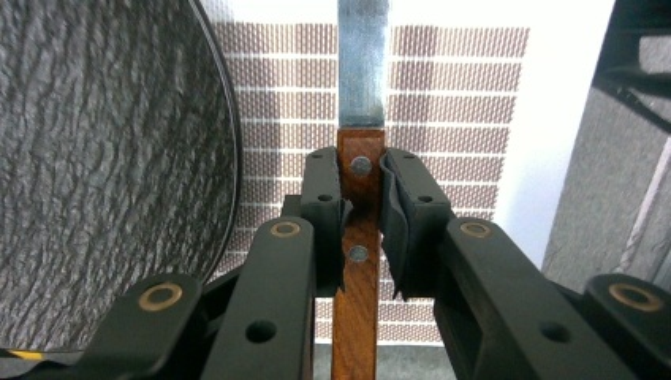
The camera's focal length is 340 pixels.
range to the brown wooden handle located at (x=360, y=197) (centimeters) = 9.9
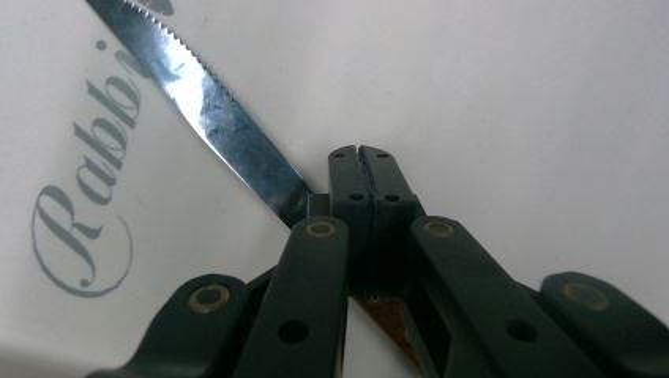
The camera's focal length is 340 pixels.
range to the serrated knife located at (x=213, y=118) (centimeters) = 10.8
